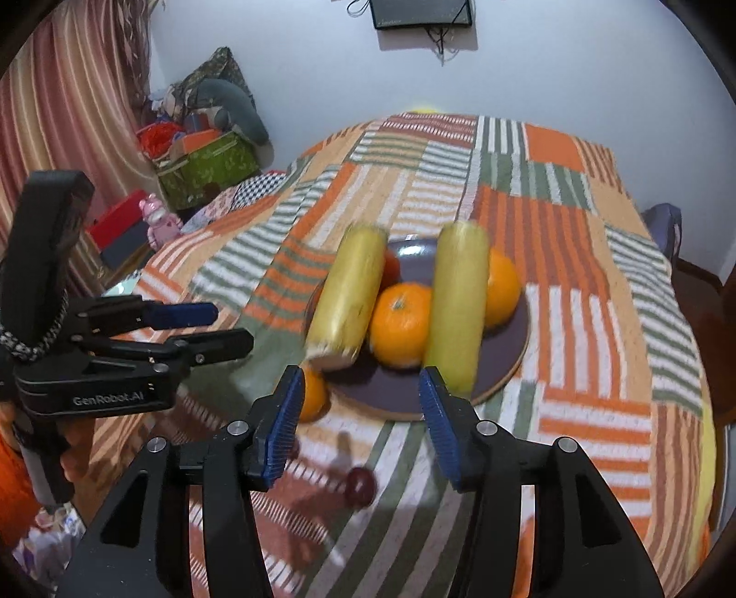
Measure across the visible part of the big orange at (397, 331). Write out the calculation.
Physical size ≈ 6.1 cm
Edge pixels: (395, 367), (402, 283)
Apparent size = √((402 - 395)² + (367 - 283)²) = 84 px
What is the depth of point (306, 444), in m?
0.18
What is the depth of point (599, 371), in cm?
16.1
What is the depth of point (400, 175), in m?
0.40
